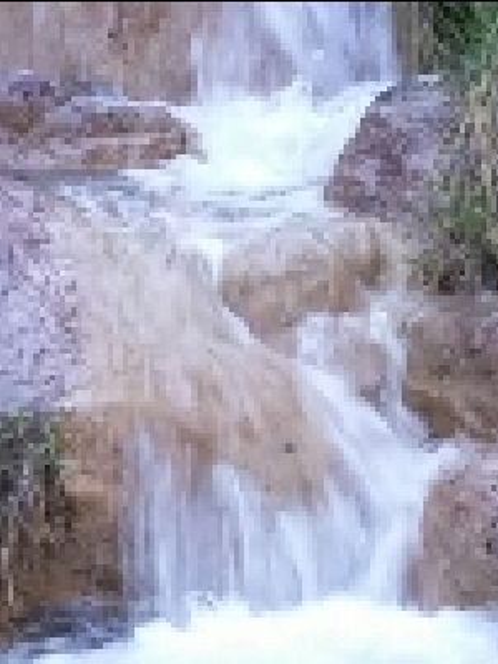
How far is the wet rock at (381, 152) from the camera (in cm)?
608.8
